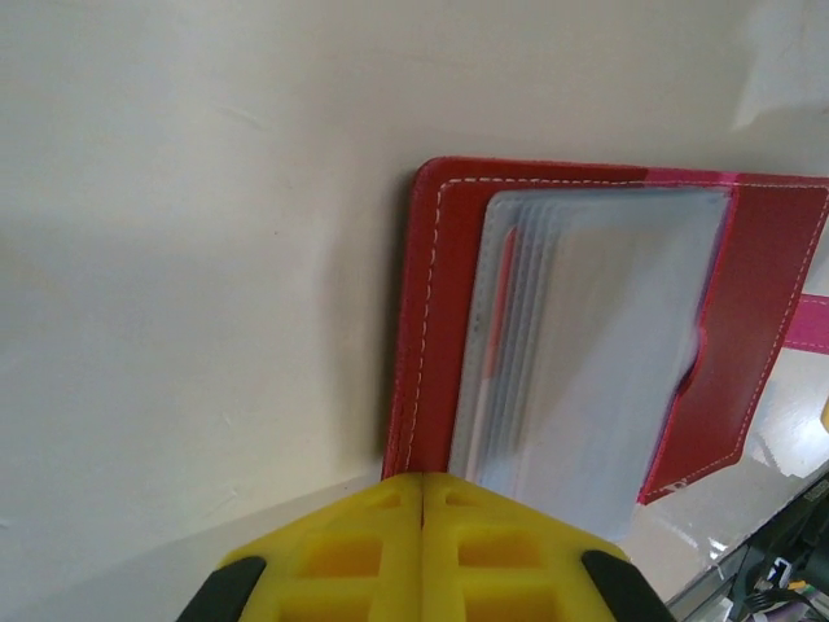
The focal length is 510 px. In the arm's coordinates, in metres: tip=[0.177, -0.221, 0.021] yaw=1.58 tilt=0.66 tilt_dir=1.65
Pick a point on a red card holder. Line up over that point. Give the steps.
Red card holder: at (775, 219)
Spot straight below the gripper: (404, 482)
Error right in the picture ≈ 0.117 m
Error up in the picture ≈ 0.035 m
Picture right, in the arm's axes = (cos(yaw), sin(yaw)) = (cos(1.58), sin(1.58)) = (-0.009, 1.000)
Picture up, in the arm's axes = (-sin(yaw), cos(yaw)) = (-1.000, -0.009)
Move = error right · picture right + error up · picture up = 0.117 · (-0.009, 1.000) + 0.035 · (-1.000, -0.009) = (-0.036, 0.117) m
Goal = tip + move = (0.177, -0.221) + (-0.036, 0.117) = (0.141, -0.104) m
Length of the move = √((-0.036)² + 0.117²) = 0.122 m
Lined up before moving (within 0.02 m)? 0.122 ≥ 0.02, so no
